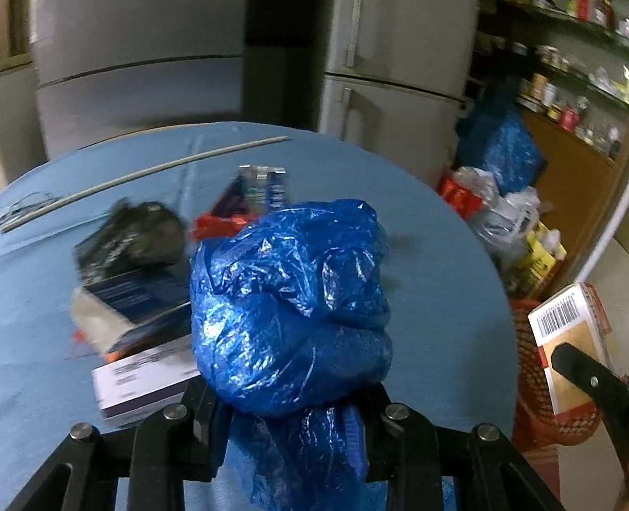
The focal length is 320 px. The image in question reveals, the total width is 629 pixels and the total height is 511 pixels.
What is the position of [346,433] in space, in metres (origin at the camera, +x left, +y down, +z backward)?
(-0.011, 0.053, -0.083)

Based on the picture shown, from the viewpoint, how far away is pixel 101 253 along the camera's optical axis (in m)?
0.200

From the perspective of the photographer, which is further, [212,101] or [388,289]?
[212,101]

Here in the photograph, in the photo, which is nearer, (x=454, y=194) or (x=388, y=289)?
(x=388, y=289)

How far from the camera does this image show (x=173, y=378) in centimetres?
18.8

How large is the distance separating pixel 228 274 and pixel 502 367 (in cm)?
28.1

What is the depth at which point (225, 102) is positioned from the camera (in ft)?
2.376

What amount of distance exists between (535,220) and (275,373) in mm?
1416

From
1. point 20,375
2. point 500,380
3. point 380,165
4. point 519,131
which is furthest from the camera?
point 519,131

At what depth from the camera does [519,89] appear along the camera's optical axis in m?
1.121

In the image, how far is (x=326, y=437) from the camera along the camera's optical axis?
0.086 meters

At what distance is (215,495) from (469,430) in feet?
0.629

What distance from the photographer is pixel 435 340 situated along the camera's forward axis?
0.877 ft

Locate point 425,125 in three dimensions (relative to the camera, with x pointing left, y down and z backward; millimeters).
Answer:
(-384, -441, -958)

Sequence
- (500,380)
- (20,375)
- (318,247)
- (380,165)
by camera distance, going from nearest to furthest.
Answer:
(318,247), (20,375), (500,380), (380,165)

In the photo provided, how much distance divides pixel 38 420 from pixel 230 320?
222 millimetres

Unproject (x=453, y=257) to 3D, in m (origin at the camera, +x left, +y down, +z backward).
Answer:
(-0.178, 0.000, -0.373)

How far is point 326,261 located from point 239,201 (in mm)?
213

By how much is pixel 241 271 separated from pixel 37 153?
1263 mm

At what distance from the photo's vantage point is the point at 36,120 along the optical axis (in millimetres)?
735

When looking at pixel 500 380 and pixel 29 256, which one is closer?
pixel 500 380

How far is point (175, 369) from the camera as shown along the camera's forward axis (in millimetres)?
193

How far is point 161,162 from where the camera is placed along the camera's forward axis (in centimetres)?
48.1
